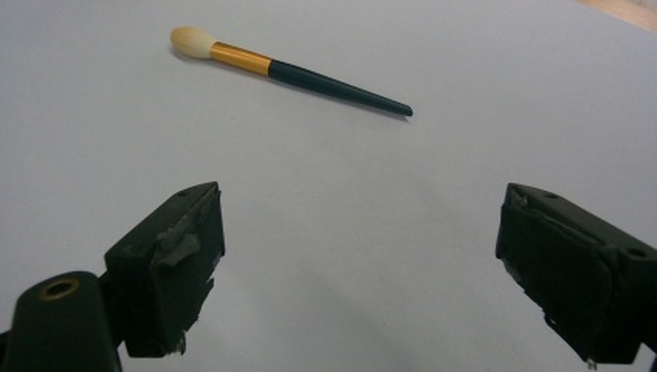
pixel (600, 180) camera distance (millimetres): 210
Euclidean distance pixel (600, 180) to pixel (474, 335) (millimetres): 137
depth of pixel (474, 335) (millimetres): 156
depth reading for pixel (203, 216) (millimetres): 83
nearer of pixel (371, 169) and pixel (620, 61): pixel (371, 169)
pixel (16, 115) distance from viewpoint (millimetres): 211
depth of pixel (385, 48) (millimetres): 268
